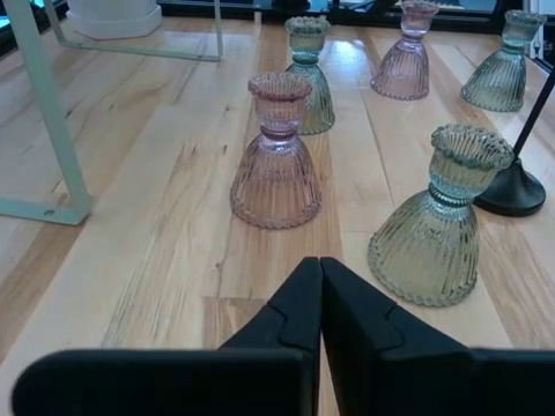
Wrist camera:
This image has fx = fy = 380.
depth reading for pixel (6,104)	0.406 m
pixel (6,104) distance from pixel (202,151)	0.242 m
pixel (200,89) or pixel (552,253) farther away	pixel (200,89)
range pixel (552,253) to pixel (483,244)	0.047 m
